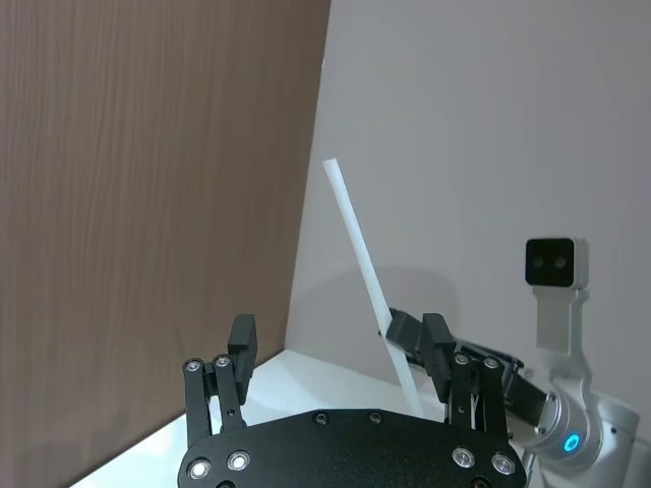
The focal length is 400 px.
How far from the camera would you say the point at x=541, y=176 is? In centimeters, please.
Somewhere near 63.9 cm.
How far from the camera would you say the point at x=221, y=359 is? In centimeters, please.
Somewhere near 15.9 cm.
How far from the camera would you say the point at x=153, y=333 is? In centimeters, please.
Somewhere near 51.0 cm.
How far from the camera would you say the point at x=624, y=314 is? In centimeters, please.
Somewhere near 61.6 cm.
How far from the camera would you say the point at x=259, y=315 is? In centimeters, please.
Somewhere near 75.6 cm.
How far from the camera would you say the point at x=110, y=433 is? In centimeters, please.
Somewhere near 47.8 cm.
